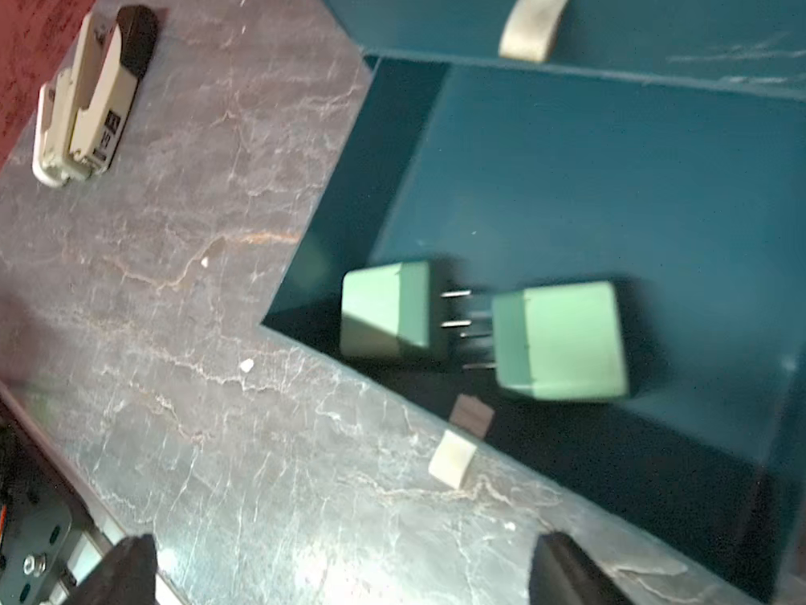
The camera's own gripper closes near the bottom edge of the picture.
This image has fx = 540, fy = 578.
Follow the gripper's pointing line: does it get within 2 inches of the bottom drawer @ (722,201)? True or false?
False.

